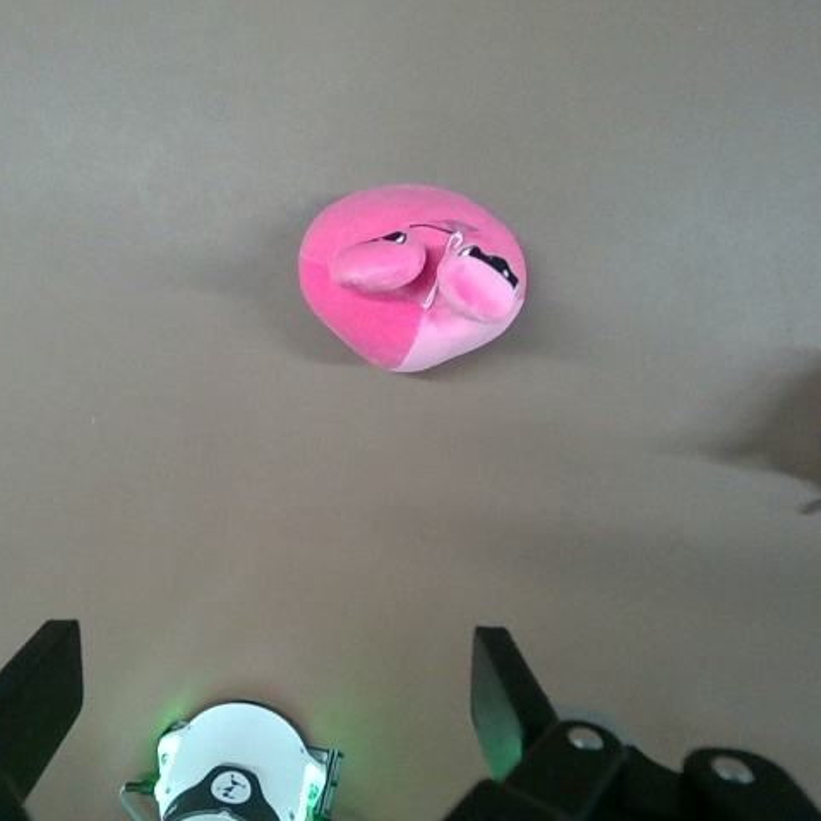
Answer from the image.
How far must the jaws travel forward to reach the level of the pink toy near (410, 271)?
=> 26.5 centimetres.
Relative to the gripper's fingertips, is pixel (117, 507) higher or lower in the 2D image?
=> Higher.
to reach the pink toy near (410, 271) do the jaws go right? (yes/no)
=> Yes.
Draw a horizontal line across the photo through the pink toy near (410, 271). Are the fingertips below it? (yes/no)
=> Yes.
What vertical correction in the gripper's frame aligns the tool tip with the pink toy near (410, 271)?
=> Up: 13.1 centimetres.
